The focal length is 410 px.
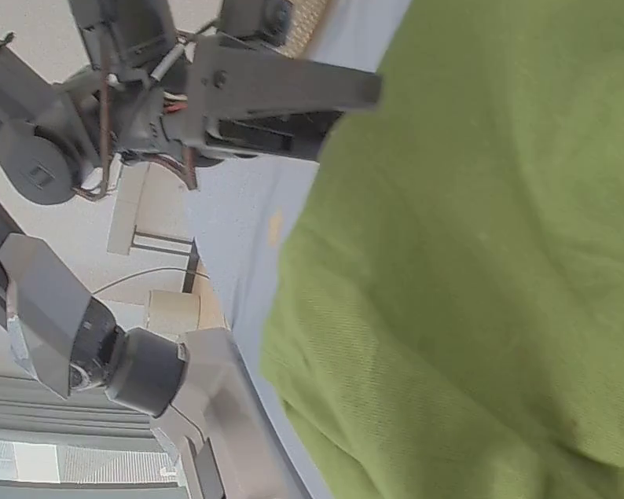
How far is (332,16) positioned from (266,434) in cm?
39.7

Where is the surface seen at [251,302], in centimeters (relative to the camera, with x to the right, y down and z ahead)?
(-6.2, 5.2, 42.1)

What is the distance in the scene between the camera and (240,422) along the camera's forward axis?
0.355 m

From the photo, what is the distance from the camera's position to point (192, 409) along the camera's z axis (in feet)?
1.343

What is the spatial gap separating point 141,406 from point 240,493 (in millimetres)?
165

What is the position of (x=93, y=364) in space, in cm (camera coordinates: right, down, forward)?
(-21.4, 10.0, 38.2)

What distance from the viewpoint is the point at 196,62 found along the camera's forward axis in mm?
186

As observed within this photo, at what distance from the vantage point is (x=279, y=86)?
17.4 centimetres

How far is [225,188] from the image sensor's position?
0.664m

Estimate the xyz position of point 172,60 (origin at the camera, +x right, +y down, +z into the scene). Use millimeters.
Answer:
(-85, -108, 238)

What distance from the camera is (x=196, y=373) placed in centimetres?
42.4

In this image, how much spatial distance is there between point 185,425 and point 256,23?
363 mm

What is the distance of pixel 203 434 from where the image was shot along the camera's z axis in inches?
15.46

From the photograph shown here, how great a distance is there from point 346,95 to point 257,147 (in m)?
0.073

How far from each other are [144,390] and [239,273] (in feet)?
0.519

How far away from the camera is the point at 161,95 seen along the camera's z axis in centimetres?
23.7

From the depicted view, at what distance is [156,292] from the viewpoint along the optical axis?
360.8 cm
